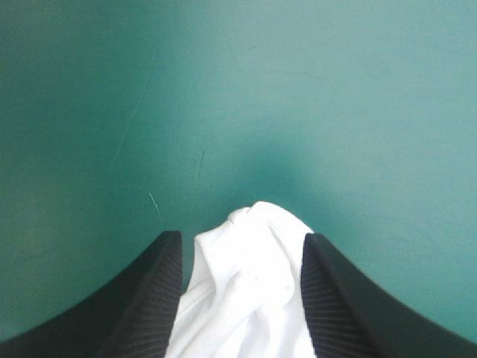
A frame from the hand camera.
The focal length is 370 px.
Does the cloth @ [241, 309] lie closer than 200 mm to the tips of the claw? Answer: yes
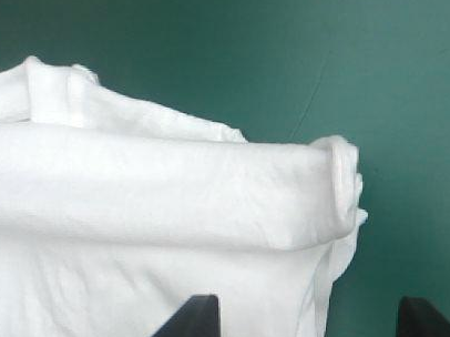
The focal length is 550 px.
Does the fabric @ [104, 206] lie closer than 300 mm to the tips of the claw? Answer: yes
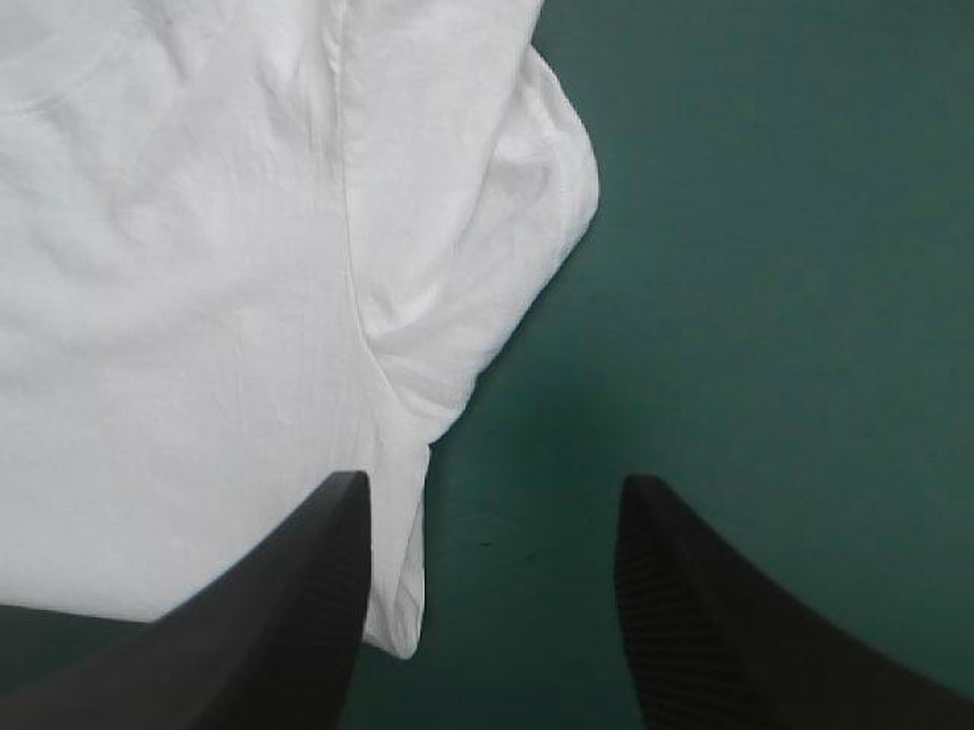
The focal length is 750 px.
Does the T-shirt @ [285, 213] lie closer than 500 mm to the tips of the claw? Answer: yes
